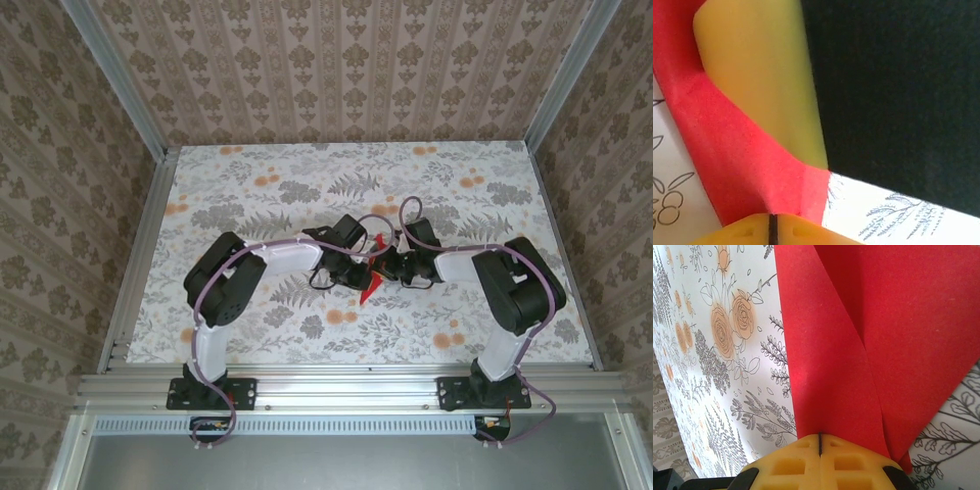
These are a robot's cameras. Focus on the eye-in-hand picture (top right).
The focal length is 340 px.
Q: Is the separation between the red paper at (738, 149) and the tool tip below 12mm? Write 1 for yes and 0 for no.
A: 0
